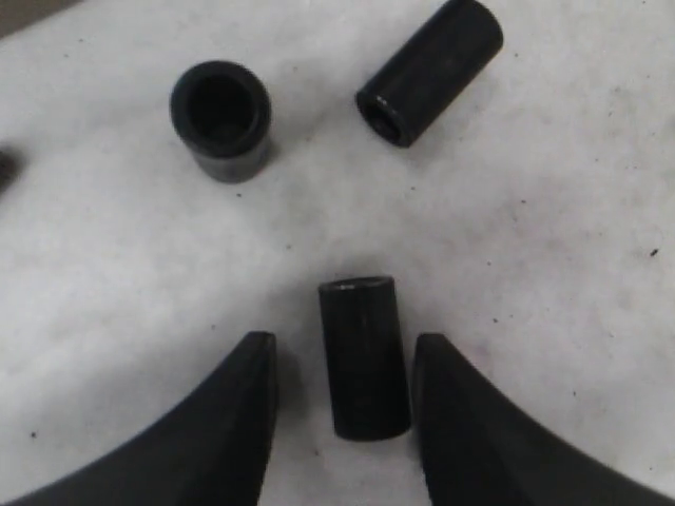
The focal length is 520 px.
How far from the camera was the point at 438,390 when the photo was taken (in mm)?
96

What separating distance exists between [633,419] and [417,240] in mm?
73

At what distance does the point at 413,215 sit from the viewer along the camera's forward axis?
130mm

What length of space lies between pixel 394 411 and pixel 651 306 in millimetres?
77

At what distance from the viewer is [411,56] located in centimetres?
11.5

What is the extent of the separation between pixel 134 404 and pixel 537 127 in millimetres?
119

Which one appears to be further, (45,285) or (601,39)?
(601,39)

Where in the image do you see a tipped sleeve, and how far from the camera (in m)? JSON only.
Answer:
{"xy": [429, 71], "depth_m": 0.116}

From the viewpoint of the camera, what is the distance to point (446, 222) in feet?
0.431

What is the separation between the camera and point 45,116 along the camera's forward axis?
11.9 centimetres

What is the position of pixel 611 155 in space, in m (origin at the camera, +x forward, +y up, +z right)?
(0.138, 0.020, 0.072)

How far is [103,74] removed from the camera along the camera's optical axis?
0.121 m

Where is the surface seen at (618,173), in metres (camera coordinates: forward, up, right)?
(0.138, 0.015, 0.074)

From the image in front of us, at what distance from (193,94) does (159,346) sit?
0.060m

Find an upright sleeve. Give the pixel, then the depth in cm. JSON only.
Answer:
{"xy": [219, 118], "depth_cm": 11.0}

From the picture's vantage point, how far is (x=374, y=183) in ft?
0.424

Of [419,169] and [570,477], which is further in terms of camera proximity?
[419,169]

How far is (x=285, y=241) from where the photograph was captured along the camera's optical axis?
0.412 ft

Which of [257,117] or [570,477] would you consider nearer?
[570,477]
